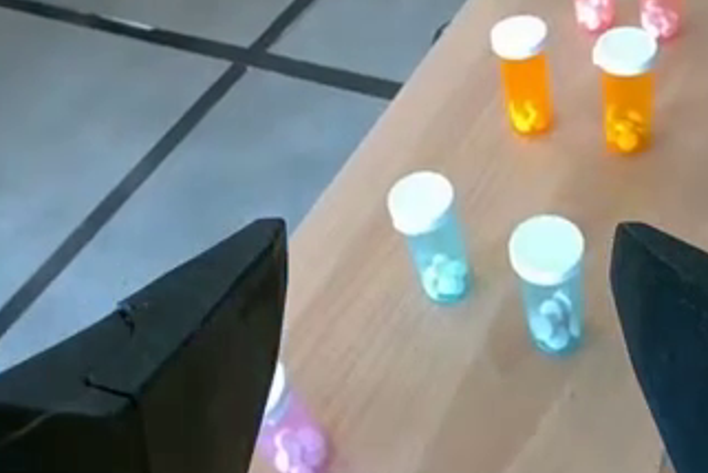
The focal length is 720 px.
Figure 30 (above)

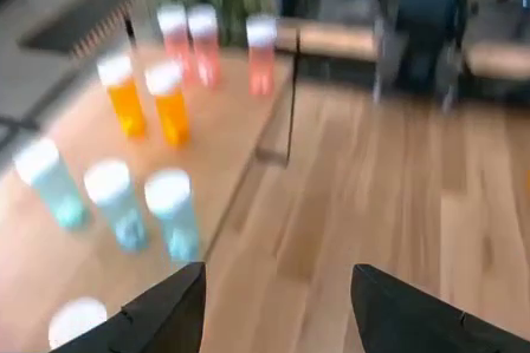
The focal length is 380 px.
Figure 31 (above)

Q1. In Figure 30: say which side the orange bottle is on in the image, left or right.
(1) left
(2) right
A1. 2

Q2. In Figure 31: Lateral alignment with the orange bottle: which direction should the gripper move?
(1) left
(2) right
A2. 1

